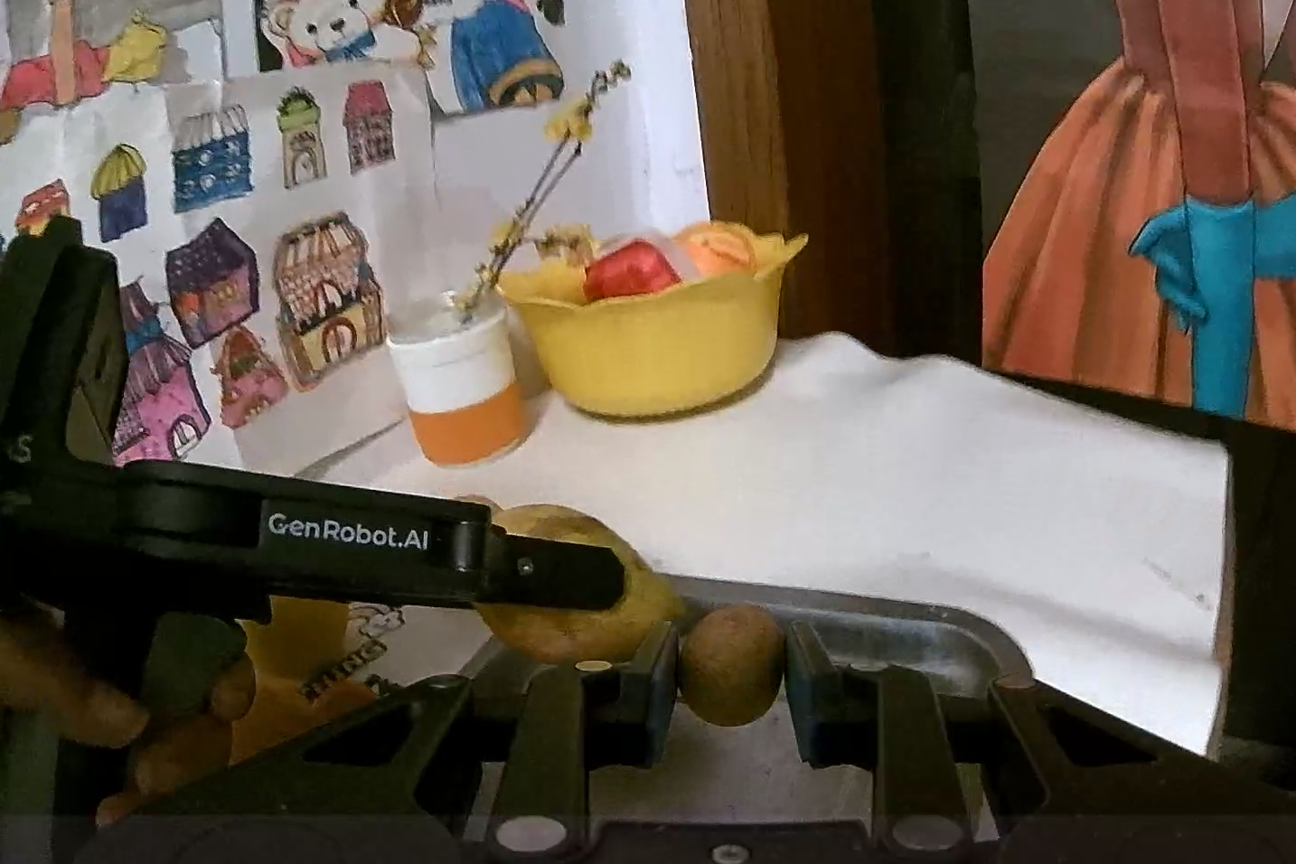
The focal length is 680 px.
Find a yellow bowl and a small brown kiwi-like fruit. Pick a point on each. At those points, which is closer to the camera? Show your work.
Yellow bowl: at (690, 344), depth ≈ 40.9 cm
Small brown kiwi-like fruit: at (730, 663), depth ≈ 12.2 cm
Comparison: 12.2 < 40.9
Answer: small brown kiwi-like fruit
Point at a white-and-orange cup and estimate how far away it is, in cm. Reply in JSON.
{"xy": [454, 370], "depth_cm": 39.3}
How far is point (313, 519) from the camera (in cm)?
11.0
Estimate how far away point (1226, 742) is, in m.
0.715
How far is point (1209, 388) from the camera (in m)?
0.565
